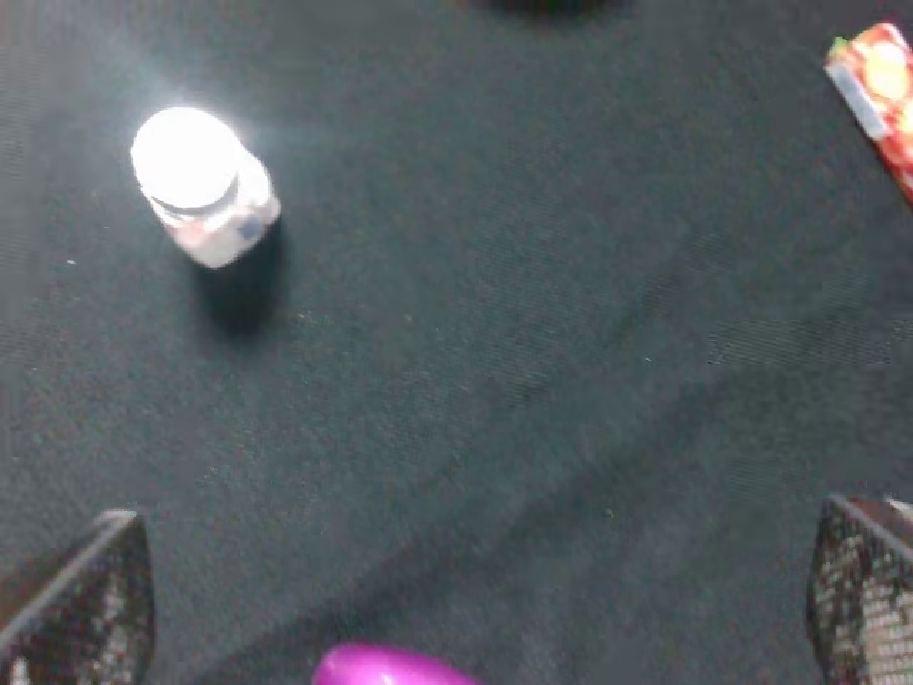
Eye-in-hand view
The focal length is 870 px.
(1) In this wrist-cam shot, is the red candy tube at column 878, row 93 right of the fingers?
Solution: Yes
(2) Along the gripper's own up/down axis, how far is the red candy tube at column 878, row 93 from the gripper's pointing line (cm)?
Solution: Up 2.6 cm
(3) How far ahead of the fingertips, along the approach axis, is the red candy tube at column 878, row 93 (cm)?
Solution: 29.8 cm
